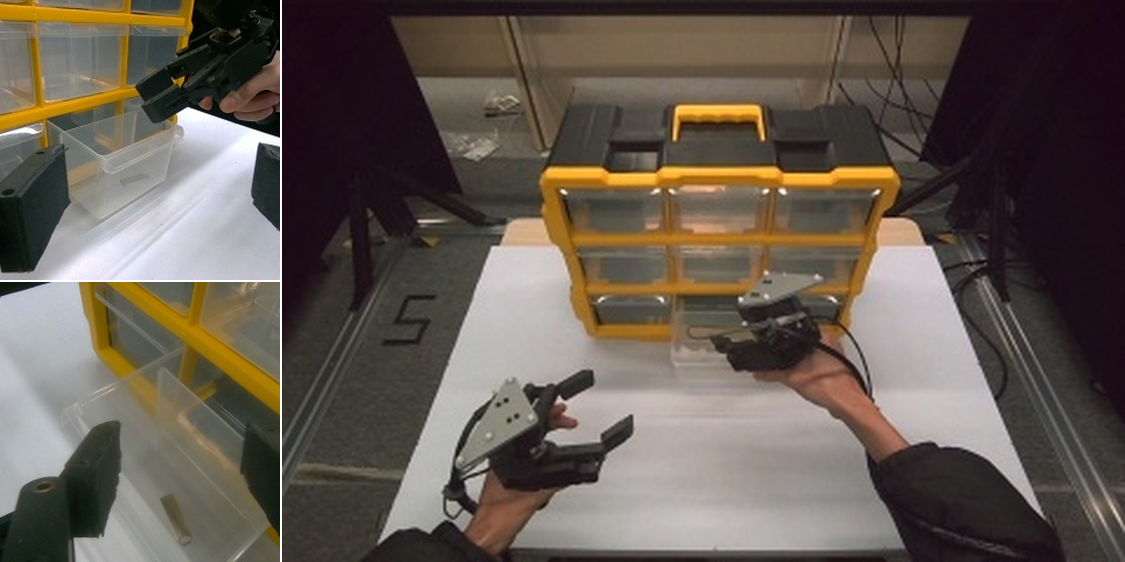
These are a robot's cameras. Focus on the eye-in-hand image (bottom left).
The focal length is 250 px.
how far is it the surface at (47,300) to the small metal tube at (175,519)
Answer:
0.365 m
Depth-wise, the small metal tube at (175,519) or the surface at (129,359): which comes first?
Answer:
the small metal tube at (175,519)
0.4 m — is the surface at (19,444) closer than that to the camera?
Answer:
yes
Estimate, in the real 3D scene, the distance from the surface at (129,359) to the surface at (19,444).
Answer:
0.142 m
